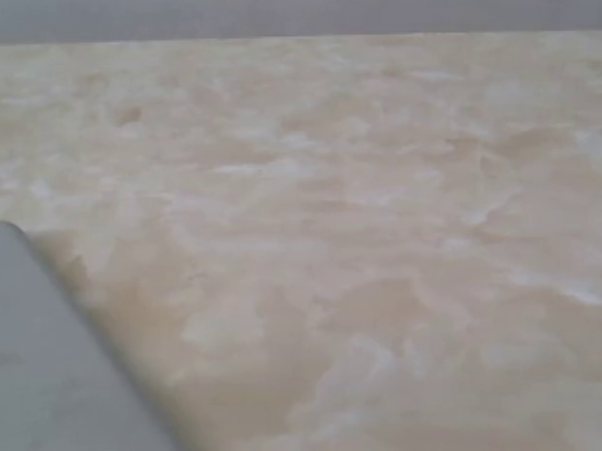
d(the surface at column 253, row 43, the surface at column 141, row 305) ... 21.1 cm
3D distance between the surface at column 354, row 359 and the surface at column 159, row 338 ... 6.6 cm
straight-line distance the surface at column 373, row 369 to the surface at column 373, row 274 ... 4.6 cm
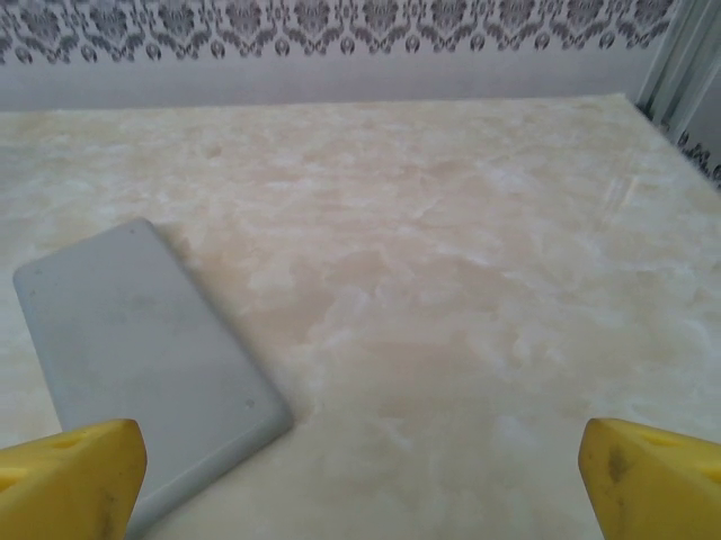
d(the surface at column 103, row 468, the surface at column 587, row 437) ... 9.6 cm
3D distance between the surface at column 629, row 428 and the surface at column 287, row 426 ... 14.0 cm
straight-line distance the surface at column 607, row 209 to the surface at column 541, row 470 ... 19.7 cm
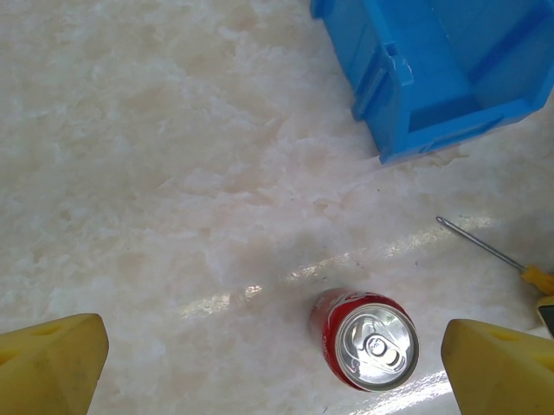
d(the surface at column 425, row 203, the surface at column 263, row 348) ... 22.1 cm
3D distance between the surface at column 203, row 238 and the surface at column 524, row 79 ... 34.1 cm
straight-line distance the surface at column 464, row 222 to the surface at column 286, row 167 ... 19.3 cm
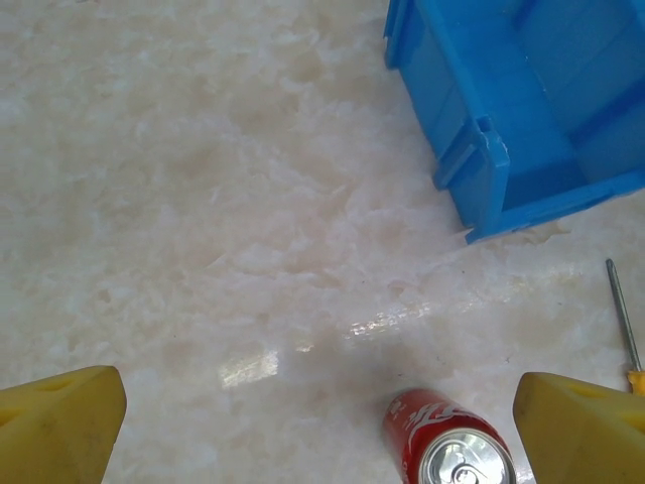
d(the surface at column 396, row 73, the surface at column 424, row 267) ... 20.1 cm
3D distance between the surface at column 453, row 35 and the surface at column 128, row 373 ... 45.3 cm
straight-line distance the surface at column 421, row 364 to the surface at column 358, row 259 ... 10.6 cm
